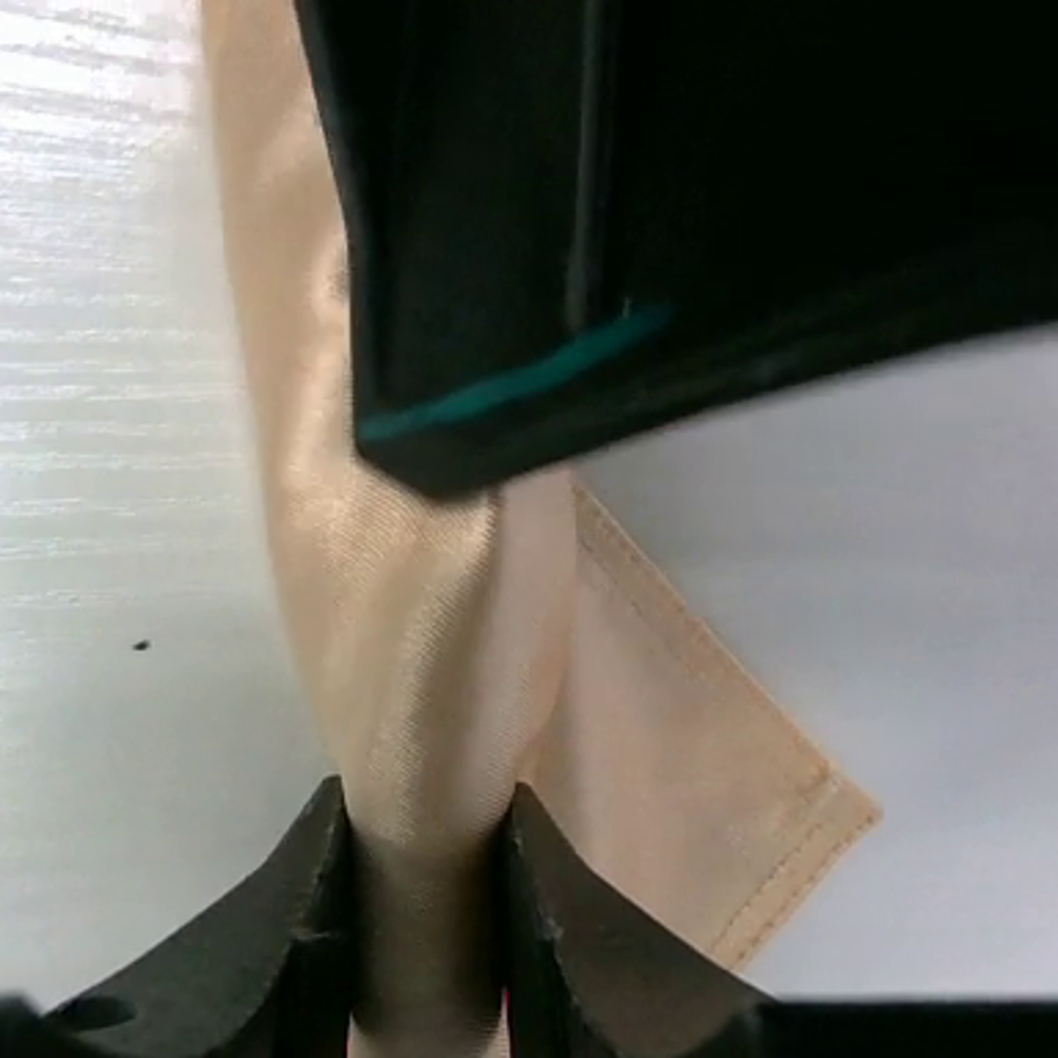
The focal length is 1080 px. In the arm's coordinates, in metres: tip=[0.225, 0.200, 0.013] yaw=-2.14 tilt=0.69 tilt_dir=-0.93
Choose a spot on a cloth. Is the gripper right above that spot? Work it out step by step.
Cloth: pixel (489, 640)
Going straight down, the gripper lands at: (424, 814)
Gap right in the image ≈ 0.002 m
Gap up in the image ≈ 0.028 m
Image right, in the arm's axes = (cos(yaw), sin(yaw)) = (cos(-2.14), sin(-2.14)) = (-0.539, -0.842)
Image up, in the arm's axes = (-sin(yaw), cos(yaw)) = (0.842, -0.539)
Move = gap right × image right + gap up × image up = 0.002 × (-0.539, -0.842) + 0.028 × (0.842, -0.539) = (0.022, -0.017) m
Goal = tip + move = (0.225, 0.200) + (0.022, -0.017) = (0.247, 0.183) m
Distance to move = √(0.022² + (-0.017)²) = 0.028 m
Lined up (within 0.02 m)? 0.028 ≥ 0.02, so no
